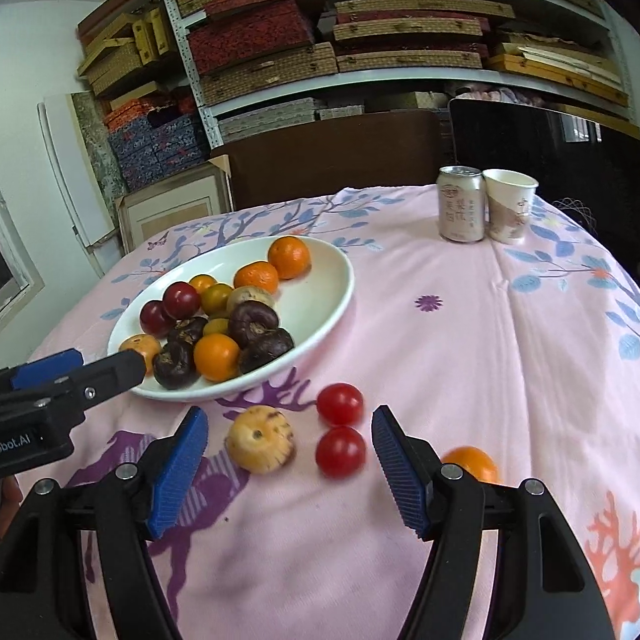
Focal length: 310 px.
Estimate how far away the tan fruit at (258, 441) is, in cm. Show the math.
True size ≈ 4.0 cm
Opposite edges: (230, 458), (289, 423)
Size in the image = sqrt((289 - 230)^2 + (458 - 423)^2) = 69 px
Depth = focal length * true size / size in the image = 310 * 4.0 / 69 = 18.0 cm
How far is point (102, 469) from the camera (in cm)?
20.0
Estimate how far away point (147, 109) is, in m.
1.088
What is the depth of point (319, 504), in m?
0.155
